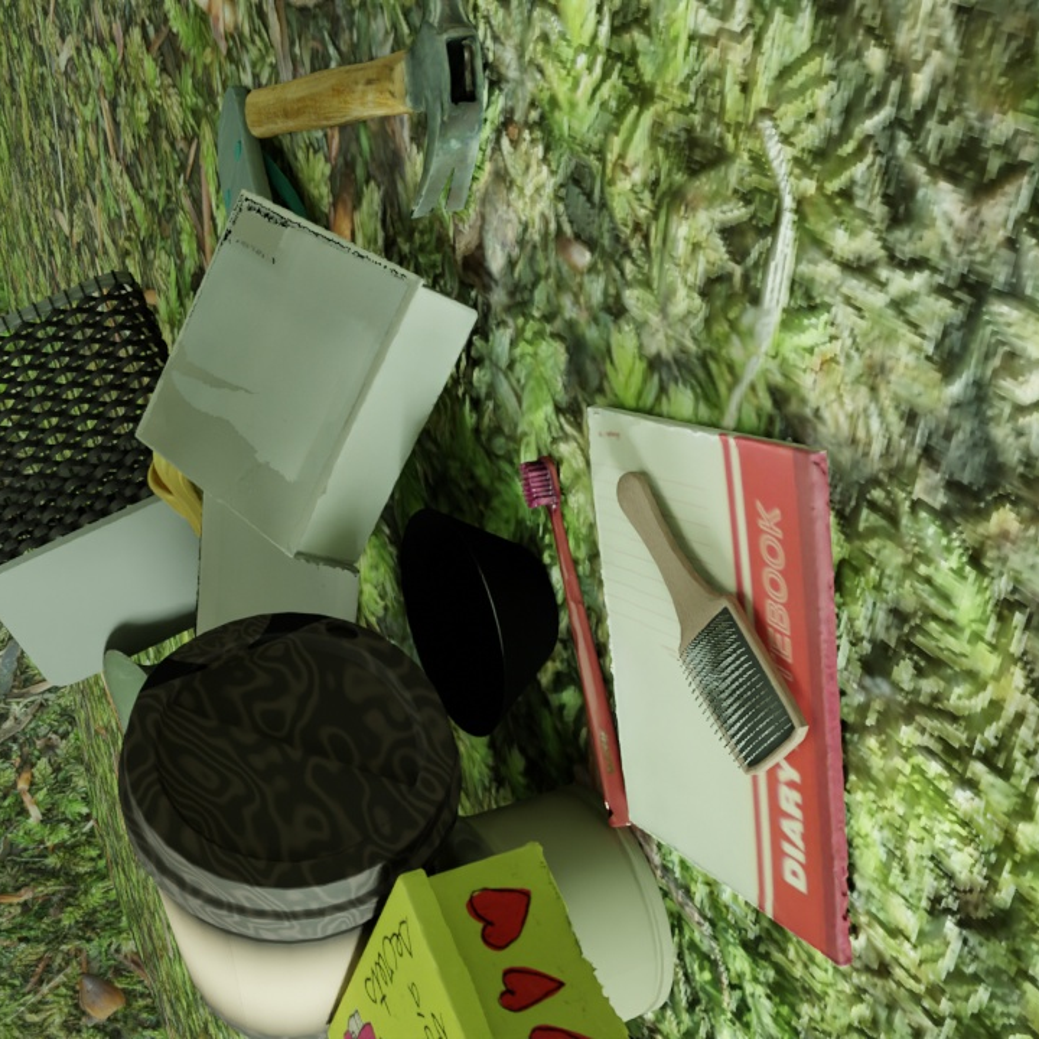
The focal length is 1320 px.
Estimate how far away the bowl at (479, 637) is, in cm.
70.7
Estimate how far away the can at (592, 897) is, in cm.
70.2
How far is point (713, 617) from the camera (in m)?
0.534
